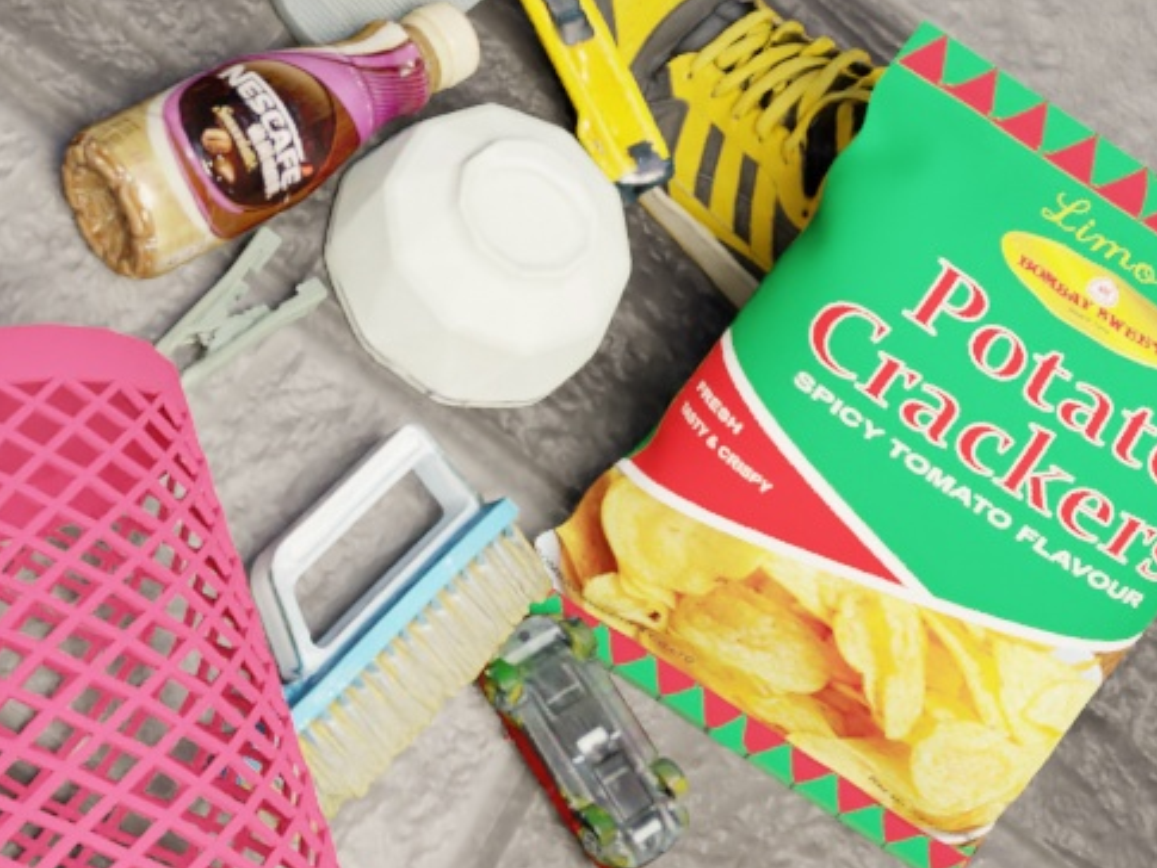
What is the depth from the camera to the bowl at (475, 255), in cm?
81.5
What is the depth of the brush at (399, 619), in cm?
73.3
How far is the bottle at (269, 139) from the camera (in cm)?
80.7
